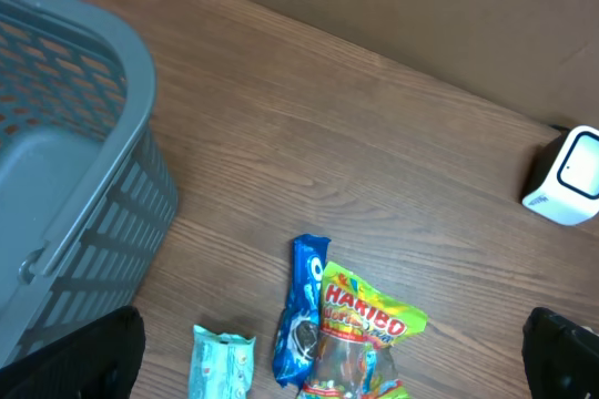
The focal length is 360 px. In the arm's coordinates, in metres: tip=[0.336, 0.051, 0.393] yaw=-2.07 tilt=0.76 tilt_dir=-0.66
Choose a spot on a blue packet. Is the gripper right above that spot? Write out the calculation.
Blue packet: pixel (296, 341)
Spot straight below the gripper: (281, 312)
Gap right in the image ≈ 0.019 m
Gap up in the image ≈ -0.034 m
Image right, in the arm's axes = (cos(yaw), sin(yaw)) = (cos(-2.07), sin(-2.07)) = (-0.479, -0.878)
Image up, in the arm's axes = (-sin(yaw), cos(yaw)) = (0.878, -0.479)
Move = gap right × image right + gap up × image up = 0.019 × (-0.479, -0.878) + (-0.034) × (0.878, -0.479) = (-0.039, 0.000) m
New position = tip + move = (0.336, 0.051) + (-0.039, 0.000) = (0.297, 0.051) m
Length of the move = √((-0.039)² + 0.000²) = 0.039 m
Lined up (within 0.02 m)? 0.039 ≥ 0.02, so no
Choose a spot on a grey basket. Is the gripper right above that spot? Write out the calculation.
Grey basket: pixel (91, 254)
Spot straight below the gripper: (281, 312)
Gap right in the image ≈ -0.155 m
Gap up in the image ≈ 0.043 m
Image right, in the arm's axes = (cos(yaw), sin(yaw)) = (cos(-2.07), sin(-2.07)) = (-0.479, -0.878)
Image up, in the arm's axes = (-sin(yaw), cos(yaw)) = (0.878, -0.479)
Move = gap right × image right + gap up × image up = -0.155 × (-0.479, -0.878) + 0.043 × (0.878, -0.479) = (0.112, 0.115) m
New position = tip + move = (0.336, 0.051) + (0.112, 0.115) = (0.448, 0.166) m
Length of the move = √(0.112² + 0.115²) = 0.161 m
Lined up (within 0.02 m)? 0.161 ≥ 0.02, so no
